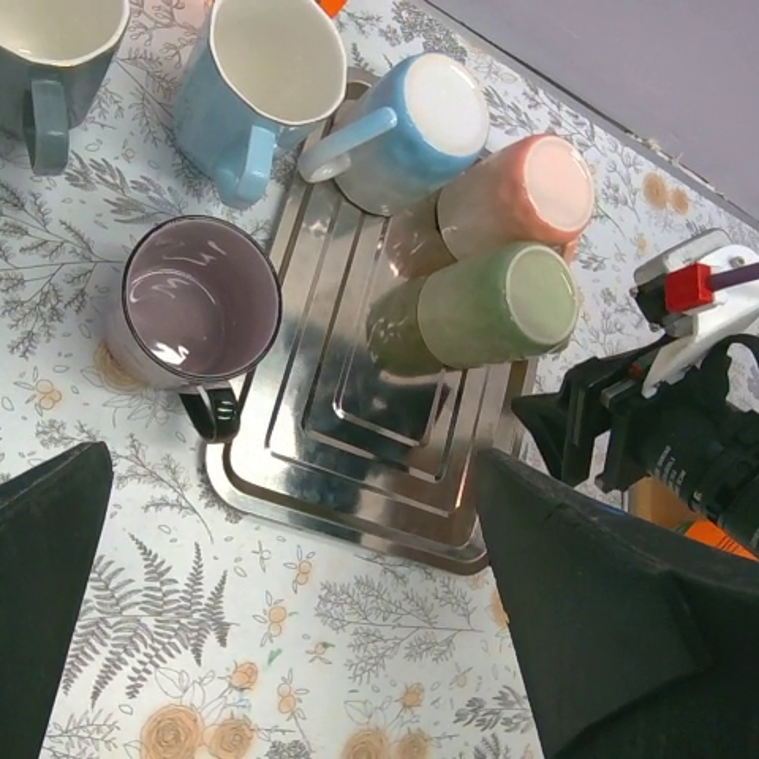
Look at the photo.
As the wrist camera sees it, which direction, left or right, takes the gripper away from contact with the green mug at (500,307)?
=> left
In an unaltered print of this photo, which half, left or right, should you tell a friend to check for the green mug?
=> right
Which way should the floral cloth at (239,636) be pushed to move it toward the nearest side edge of the photo, left or right?
=> left
